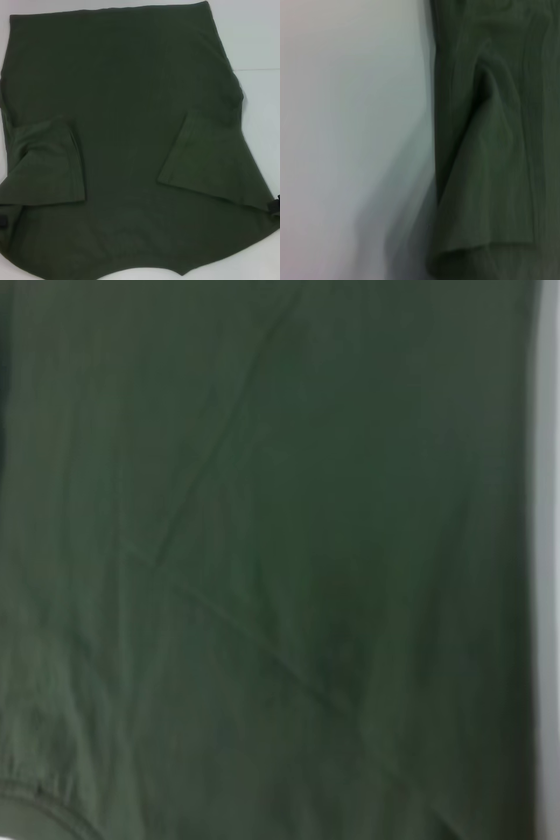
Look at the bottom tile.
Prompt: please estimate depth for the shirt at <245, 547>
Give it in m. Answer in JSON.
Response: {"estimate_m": 0.286}

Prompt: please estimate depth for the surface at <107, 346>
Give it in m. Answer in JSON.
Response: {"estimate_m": 0.363}

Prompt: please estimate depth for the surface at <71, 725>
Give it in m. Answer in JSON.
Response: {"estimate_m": 0.337}

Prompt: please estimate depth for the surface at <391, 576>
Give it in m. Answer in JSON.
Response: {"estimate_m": 0.243}

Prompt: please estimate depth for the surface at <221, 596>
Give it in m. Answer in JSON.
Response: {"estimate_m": 0.290}

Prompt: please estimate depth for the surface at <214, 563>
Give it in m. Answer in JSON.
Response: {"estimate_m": 0.296}

